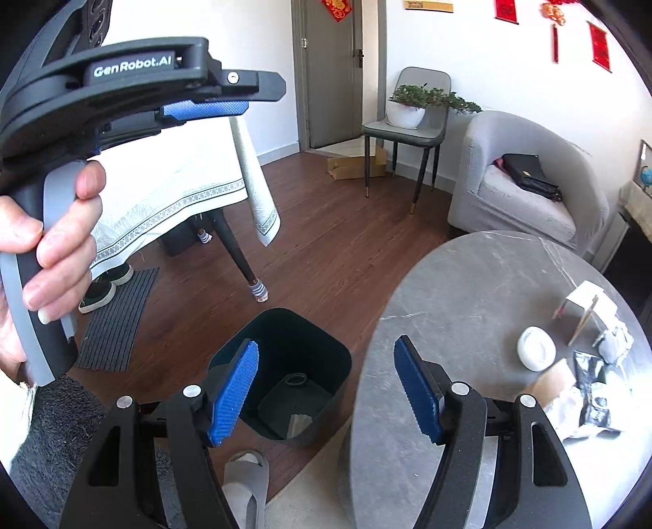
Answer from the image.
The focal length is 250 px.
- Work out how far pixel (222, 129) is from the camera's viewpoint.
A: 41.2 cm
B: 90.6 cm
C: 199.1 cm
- A: 41.2 cm
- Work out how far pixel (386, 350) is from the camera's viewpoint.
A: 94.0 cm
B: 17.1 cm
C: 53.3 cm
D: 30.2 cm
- B: 17.1 cm
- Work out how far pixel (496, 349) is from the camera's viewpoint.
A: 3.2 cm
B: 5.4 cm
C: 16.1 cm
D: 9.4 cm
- C: 16.1 cm
